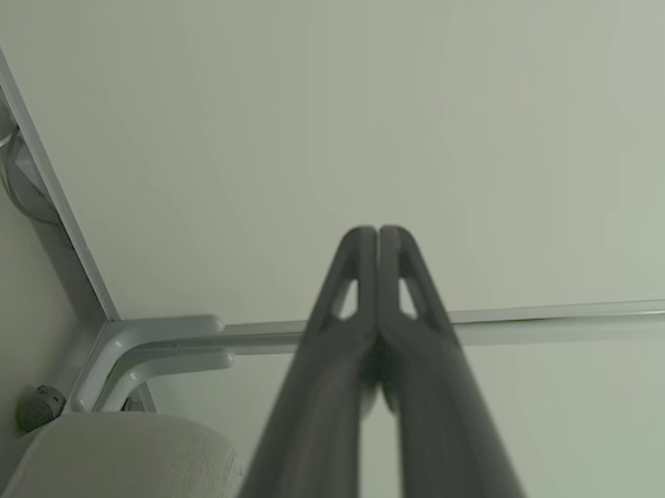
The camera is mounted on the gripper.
Along the camera's viewing axis, the surface at (233,394) is 1.055 metres out.
Relative to the camera, the surface at (421,74) sits at a depth of 0.676 metres.
Relative to the camera, the surface at (515,371) sits at a depth of 0.950 metres.
